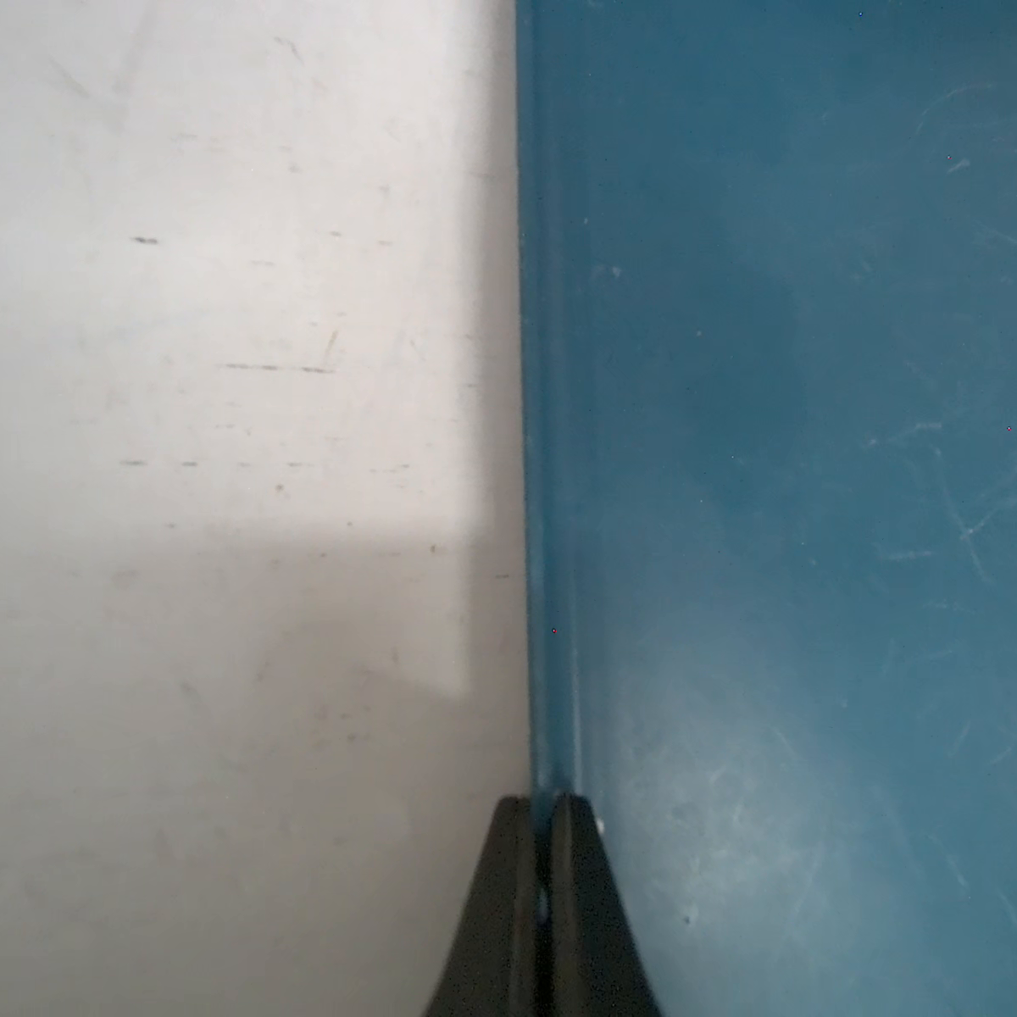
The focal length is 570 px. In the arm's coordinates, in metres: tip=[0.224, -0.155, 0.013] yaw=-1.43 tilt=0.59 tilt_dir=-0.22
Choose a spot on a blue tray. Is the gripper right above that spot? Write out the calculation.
Blue tray: pixel (905, 241)
Where the gripper would land: (553, 819)
Error right in the image ≈ 0.071 m
Error up in the image ≈ 0.099 m
Image right, in the arm's axes = (cos(yaw), sin(yaw)) = (cos(-1.43), sin(-1.43)) = (0.140, -0.990)
Image up, in the arm's axes = (-sin(yaw), cos(yaw)) = (0.990, 0.140)
Move = error right · image right + error up · image up = 0.071 · (0.140, -0.990) + 0.099 · (0.990, 0.140) = (0.108, -0.056) m
Goal = tip + move = (0.224, -0.155) + (0.108, -0.056) = (0.332, -0.211) m
Length of the move = √(0.108² + (-0.056)²) = 0.122 m
Lined up (within 0.02 m)? 0.122 ≥ 0.02, so no
